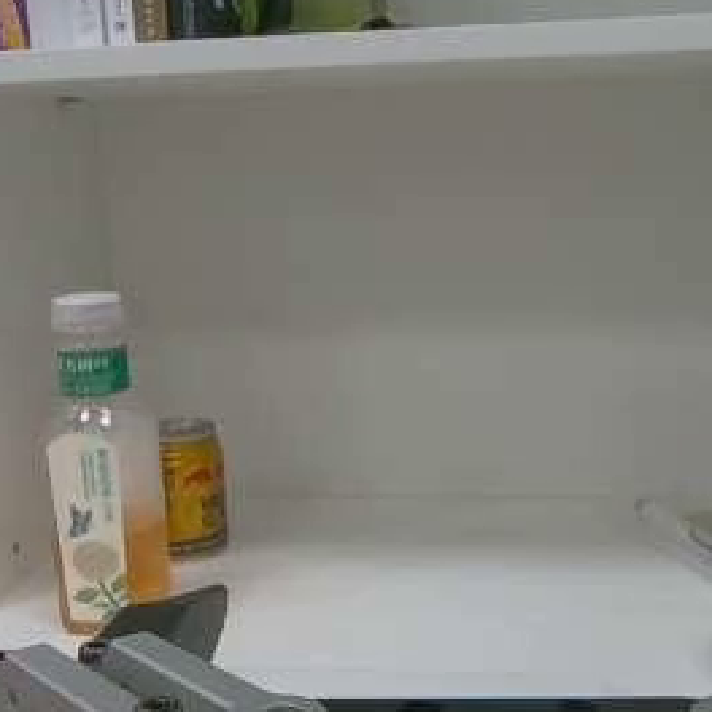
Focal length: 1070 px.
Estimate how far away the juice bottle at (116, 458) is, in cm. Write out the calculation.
Real size ≈ 6.3 cm
Opposite edges: (46, 466), (156, 455)
Size in the image = √((156 - 46)² + (466 - 455)²) = 111 px
Distance from the camera = focal length × real size / size in the image = 1070 × 6.3 / 111 = 60.7 cm
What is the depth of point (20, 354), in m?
0.73
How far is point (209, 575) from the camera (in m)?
0.73
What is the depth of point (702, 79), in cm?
77.9
